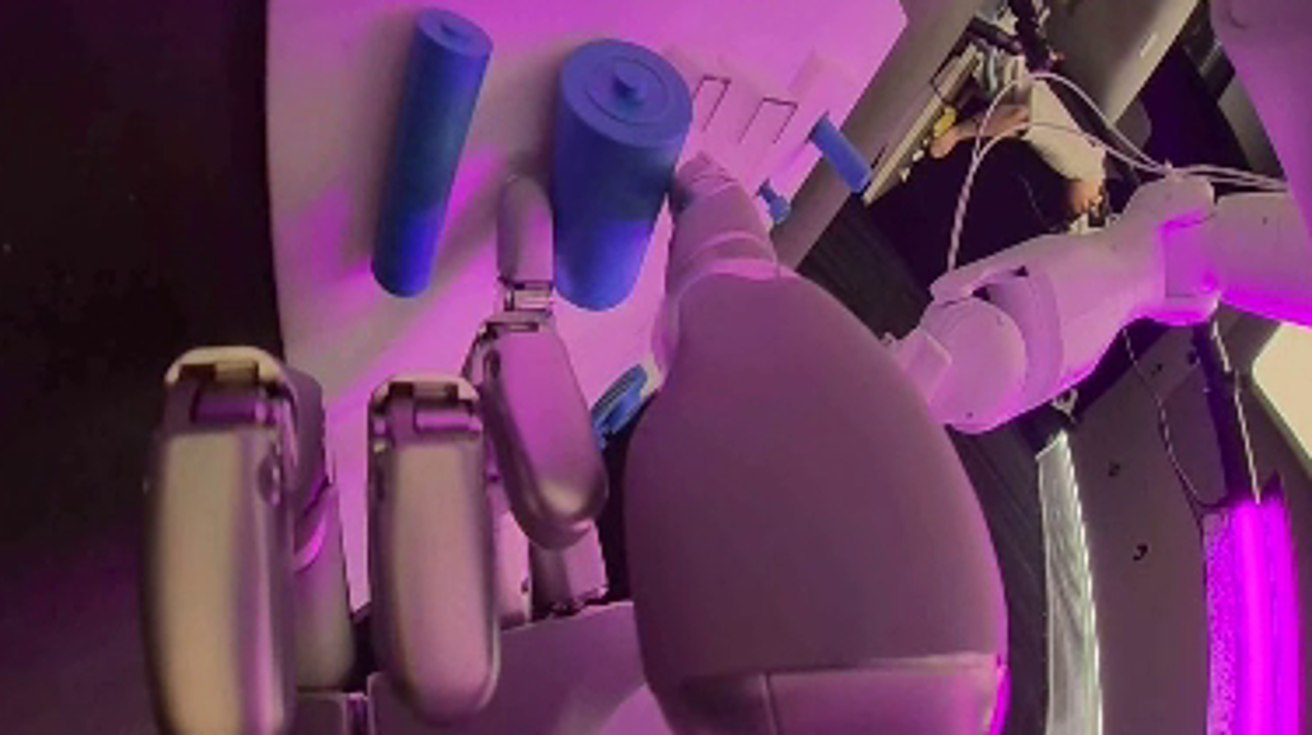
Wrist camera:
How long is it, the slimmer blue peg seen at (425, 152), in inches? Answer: About 1.9 in, I think.
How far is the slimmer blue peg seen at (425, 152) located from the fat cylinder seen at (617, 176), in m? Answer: The distance is about 0.048 m.
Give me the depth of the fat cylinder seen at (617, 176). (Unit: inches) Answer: About 4.4 in from the camera.
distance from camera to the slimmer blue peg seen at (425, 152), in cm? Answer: 7.9 cm from the camera.
